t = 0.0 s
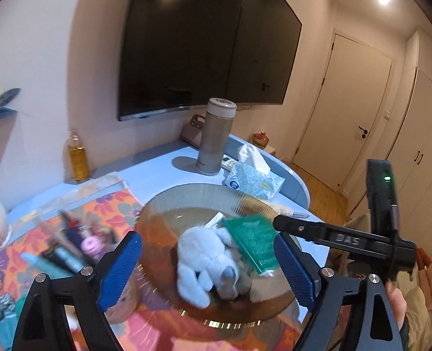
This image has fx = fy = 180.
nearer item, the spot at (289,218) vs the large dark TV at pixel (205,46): spot at (289,218)
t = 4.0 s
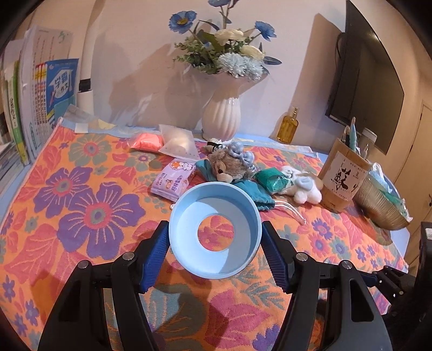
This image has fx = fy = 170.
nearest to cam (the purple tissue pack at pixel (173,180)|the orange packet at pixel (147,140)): purple tissue pack
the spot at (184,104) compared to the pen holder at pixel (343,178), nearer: pen holder at pixel (343,178)
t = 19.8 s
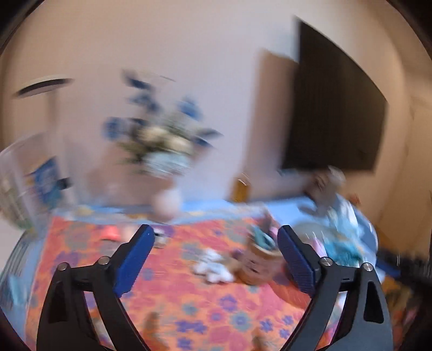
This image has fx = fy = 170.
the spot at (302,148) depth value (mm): 501
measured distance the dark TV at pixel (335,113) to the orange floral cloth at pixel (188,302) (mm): 749
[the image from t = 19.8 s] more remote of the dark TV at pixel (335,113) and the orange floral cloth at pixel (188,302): dark TV
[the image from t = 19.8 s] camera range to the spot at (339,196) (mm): 599
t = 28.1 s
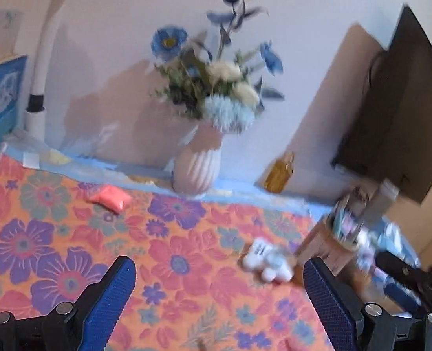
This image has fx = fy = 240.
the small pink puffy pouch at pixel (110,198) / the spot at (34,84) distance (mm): 262
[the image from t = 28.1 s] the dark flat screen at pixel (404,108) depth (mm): 573
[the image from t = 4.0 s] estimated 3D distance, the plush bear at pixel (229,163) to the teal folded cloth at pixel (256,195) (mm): 60
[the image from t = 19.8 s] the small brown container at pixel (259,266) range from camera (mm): 284
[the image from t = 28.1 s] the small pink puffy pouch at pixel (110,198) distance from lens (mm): 371
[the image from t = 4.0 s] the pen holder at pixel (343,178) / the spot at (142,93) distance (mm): 498
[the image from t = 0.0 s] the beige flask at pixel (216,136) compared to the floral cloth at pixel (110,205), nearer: floral cloth
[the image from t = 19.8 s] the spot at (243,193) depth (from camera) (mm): 605
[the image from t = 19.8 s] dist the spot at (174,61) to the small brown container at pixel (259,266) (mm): 541
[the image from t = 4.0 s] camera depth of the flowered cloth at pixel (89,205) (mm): 165
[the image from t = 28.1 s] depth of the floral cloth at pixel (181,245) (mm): 377
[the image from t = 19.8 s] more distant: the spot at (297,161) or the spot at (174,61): spot at (297,161)
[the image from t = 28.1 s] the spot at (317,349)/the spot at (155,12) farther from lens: spot at (155,12)
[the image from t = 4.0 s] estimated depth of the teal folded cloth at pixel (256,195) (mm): 229
